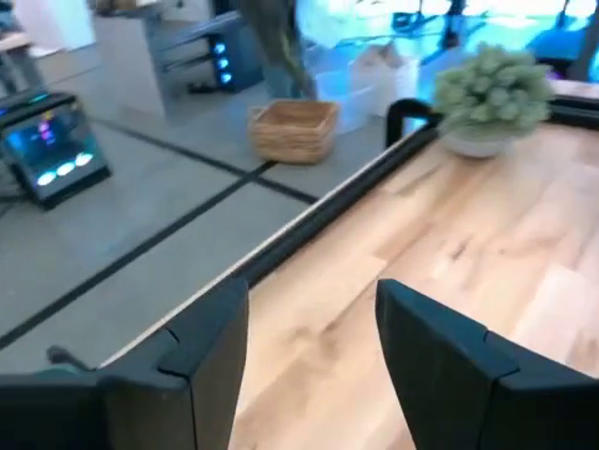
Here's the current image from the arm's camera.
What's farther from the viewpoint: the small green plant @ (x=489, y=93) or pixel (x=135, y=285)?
Pixel (x=135, y=285)
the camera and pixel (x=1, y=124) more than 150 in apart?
Nope
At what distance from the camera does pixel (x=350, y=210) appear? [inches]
Approximately 20.7 in
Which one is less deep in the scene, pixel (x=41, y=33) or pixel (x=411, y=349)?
Pixel (x=411, y=349)
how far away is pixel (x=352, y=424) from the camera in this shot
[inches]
Approximately 12.1 in
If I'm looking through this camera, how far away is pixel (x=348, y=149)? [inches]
Approximately 94.4 in
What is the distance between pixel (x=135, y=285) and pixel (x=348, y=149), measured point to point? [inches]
Approximately 55.3 in
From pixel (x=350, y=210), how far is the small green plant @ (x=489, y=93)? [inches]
Approximately 8.9 in
